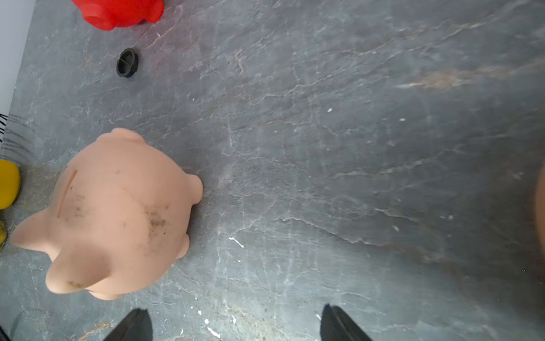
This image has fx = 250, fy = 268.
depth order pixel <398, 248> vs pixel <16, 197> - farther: Pixel <16, 197>.
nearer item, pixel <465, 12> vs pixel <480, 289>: Pixel <480, 289>.
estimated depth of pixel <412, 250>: 16.3 cm.
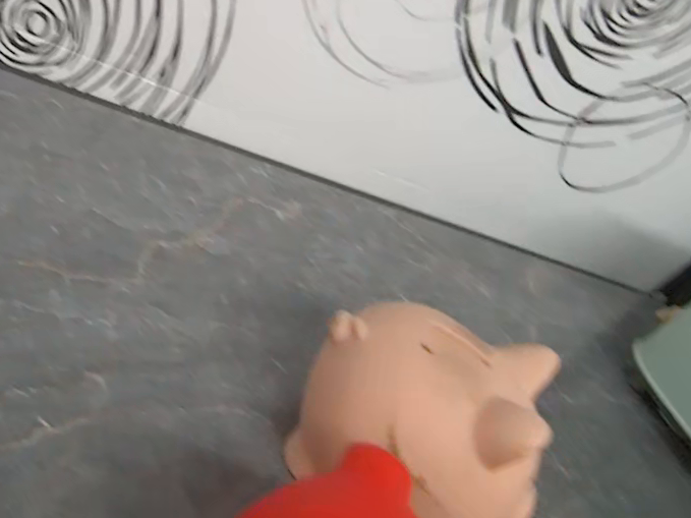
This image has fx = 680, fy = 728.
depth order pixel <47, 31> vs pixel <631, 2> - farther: Pixel <631, 2>.
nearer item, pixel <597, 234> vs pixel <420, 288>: Pixel <420, 288>.
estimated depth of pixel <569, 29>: 63.4 cm.
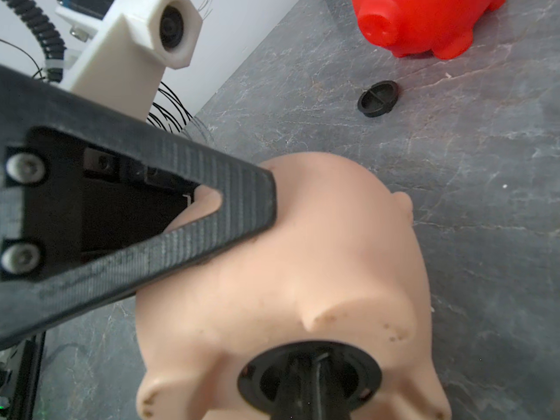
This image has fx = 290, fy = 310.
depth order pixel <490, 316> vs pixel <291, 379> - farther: Pixel <490, 316>.
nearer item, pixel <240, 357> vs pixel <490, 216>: Pixel <240, 357>.
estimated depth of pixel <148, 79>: 15.7 cm.
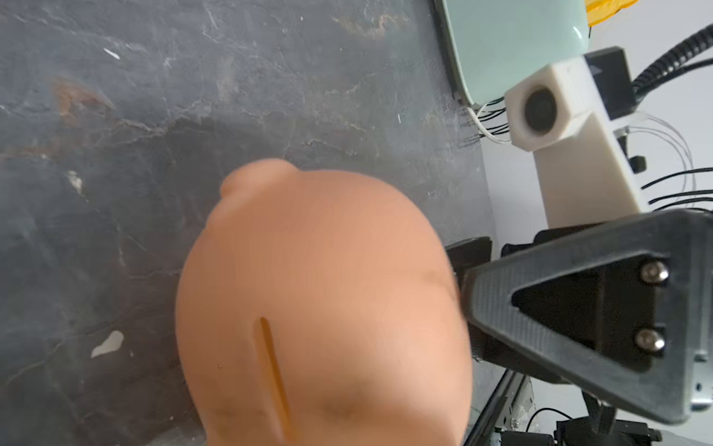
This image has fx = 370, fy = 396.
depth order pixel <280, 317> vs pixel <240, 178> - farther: Pixel <240, 178>.
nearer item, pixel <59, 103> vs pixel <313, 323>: Pixel <313, 323>.
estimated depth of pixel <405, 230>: 10.9 cm.
